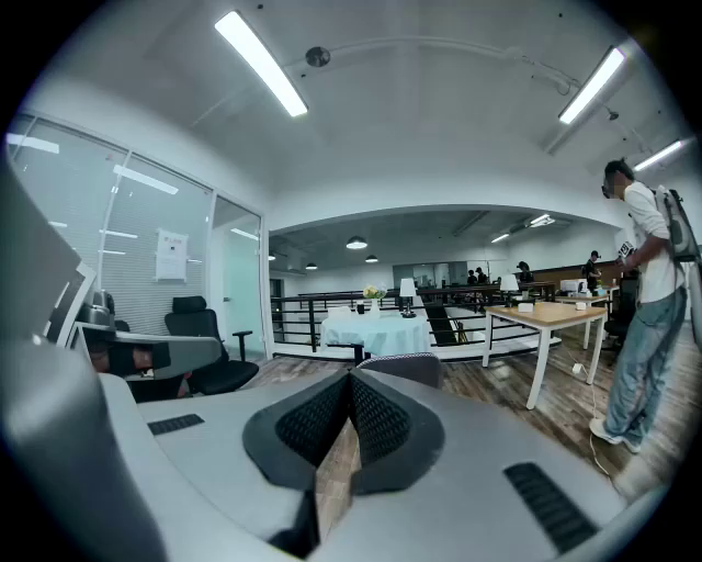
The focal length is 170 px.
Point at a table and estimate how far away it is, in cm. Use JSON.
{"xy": [378, 328], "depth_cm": 120.4}
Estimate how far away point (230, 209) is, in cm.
185.9
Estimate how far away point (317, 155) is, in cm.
244.0
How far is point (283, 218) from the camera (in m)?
2.561
